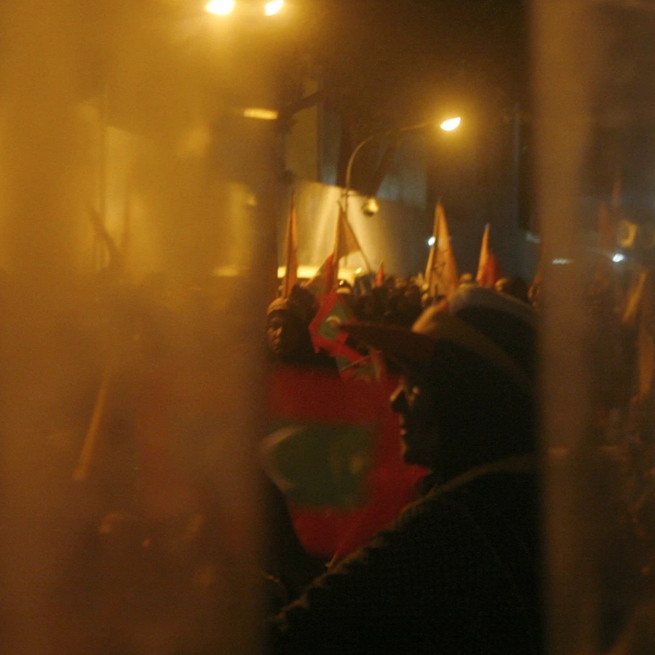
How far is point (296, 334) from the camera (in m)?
4.344
